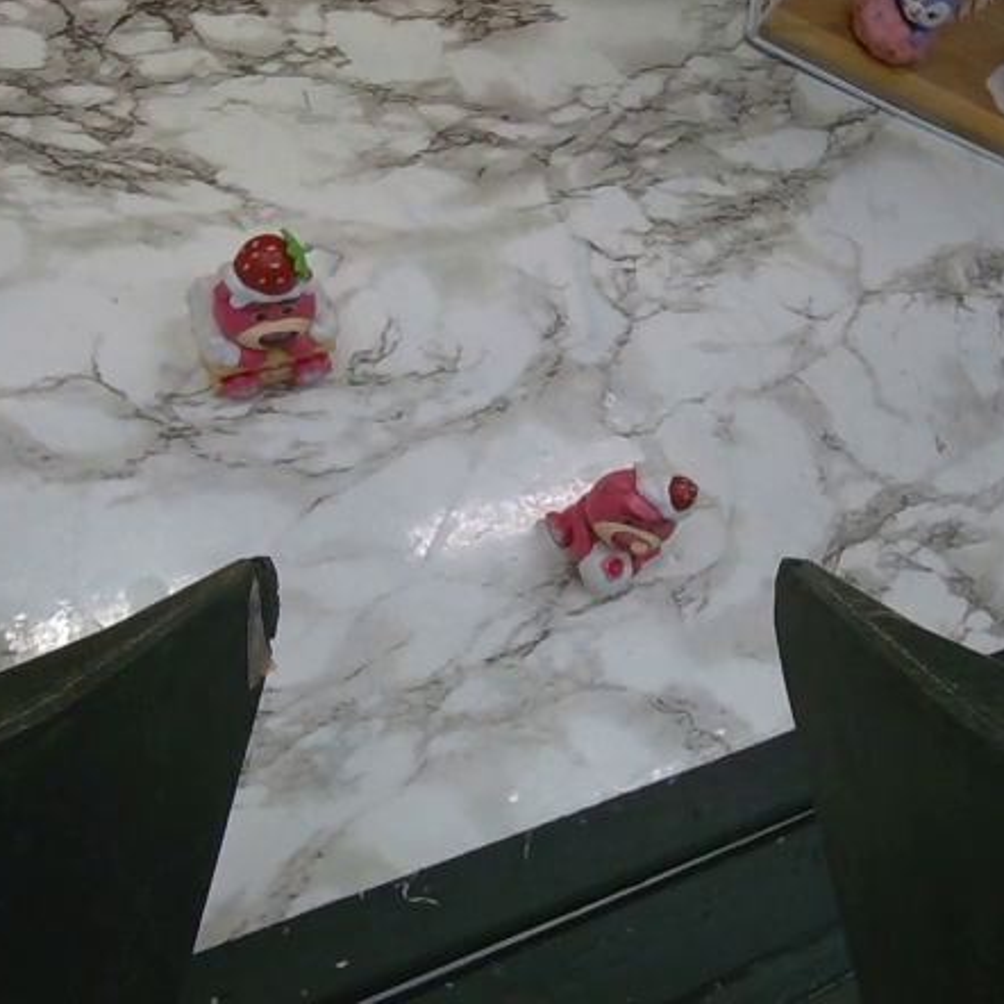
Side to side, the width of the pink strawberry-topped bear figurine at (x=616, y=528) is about 0.04 meters.
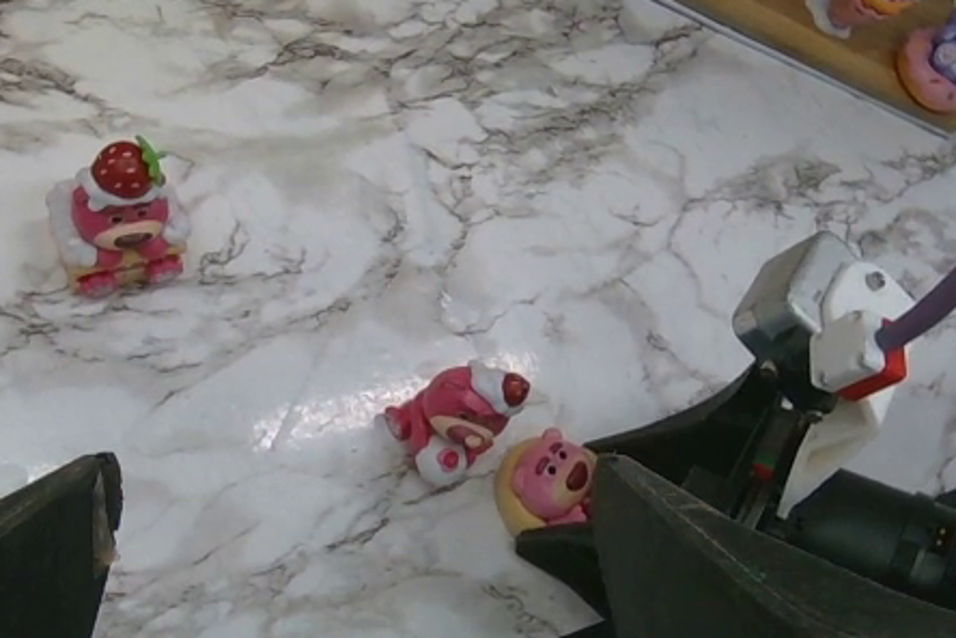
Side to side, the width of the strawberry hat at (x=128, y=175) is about 0.03 meters.
